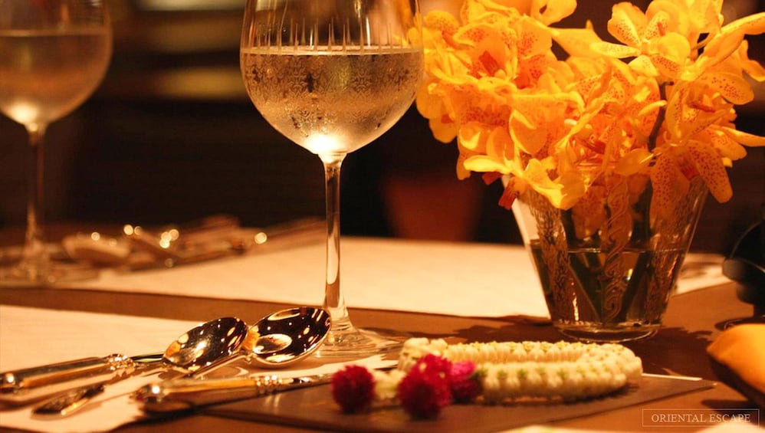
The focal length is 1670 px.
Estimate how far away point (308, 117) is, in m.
0.83
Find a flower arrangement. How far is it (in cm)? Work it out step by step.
Pixel: (486, 375)
Opposite edges: (332, 386), (640, 363)
Apparent span = √((640 - 332)² + (386 - 363)²) = 309 px
Physical span ≈ 13.1 cm
Distance = focal length × physical span / apparent span = 1670 × 13.1 / 309 = 70.8 cm
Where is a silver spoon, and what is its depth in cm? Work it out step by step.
Pixel: (199, 362)
Opposite edges: (34, 410), (330, 320)
Apparent span = √((330 - 34)² + (410 - 320)²) = 309 px
Physical span ≈ 14.6 cm
Distance = focal length × physical span / apparent span = 1670 × 14.6 / 309 = 78.9 cm
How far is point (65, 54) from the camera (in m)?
1.07
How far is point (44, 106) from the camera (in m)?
1.09
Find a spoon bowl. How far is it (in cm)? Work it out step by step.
Pixel: (288, 336)
Opposite edges: (247, 356), (329, 316)
Apparent span = √((329 - 247)² + (356 - 316)²) = 91 px
Physical span ≈ 4.4 cm
Distance = focal length × physical span / apparent span = 1670 × 4.4 / 91 = 80.7 cm
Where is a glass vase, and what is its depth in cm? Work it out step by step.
Pixel: (609, 255)
Opposite edges: (545, 295), (706, 195)
Apparent span = √((706 - 545)² + (295 - 195)²) = 190 px
Physical span ≈ 9.7 cm
Distance = focal length × physical span / apparent span = 1670 × 9.7 / 190 = 85.3 cm
